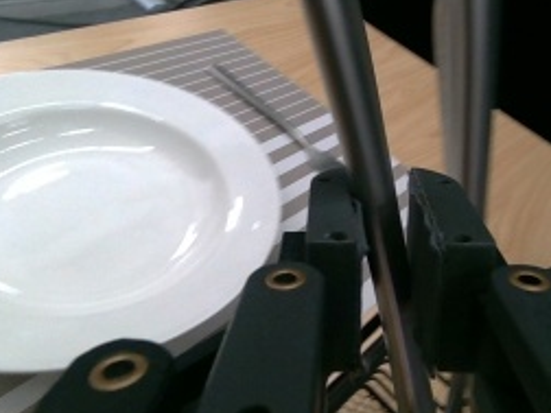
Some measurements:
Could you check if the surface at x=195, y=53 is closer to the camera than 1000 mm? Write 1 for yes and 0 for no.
1
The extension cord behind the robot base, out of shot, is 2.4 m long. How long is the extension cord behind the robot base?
The extension cord is 2.4 m long.
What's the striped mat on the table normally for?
It protects the table and marks out a place setting for a meal.
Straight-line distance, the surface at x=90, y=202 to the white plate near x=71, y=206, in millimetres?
About 10 mm
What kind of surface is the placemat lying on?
A light wood tabletop
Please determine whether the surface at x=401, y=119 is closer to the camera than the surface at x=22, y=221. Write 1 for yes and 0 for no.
0
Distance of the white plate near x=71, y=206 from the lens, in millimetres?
About 295 mm
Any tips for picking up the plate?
Grip it gently by the rim
